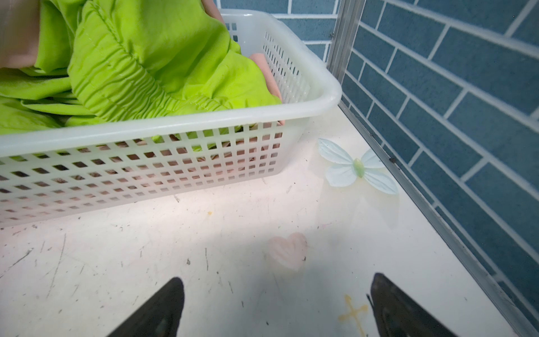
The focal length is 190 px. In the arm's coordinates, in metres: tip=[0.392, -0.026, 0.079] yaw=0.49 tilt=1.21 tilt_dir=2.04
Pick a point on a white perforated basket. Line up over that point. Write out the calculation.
White perforated basket: pixel (70, 170)
Where the gripper would land: (268, 312)
Error right in the image ≈ -0.143 m
Error up in the image ≈ 0.068 m
Image right, in the arm's axes = (cos(yaw), sin(yaw)) = (cos(0.49), sin(0.49)) = (0.882, 0.471)
Image up, in the arm's axes = (-sin(yaw), cos(yaw)) = (-0.471, 0.882)
Move = error right × image right + error up × image up = -0.143 × (0.882, 0.471) + 0.068 × (-0.471, 0.882) = (-0.158, -0.007) m
New position = tip + move = (0.392, -0.026) + (-0.158, -0.007) = (0.234, -0.033) m
Distance to move = √((-0.158)² + (-0.007)²) = 0.158 m
Lined up before moving (within 0.02 m)? 0.158 ≥ 0.02, so no
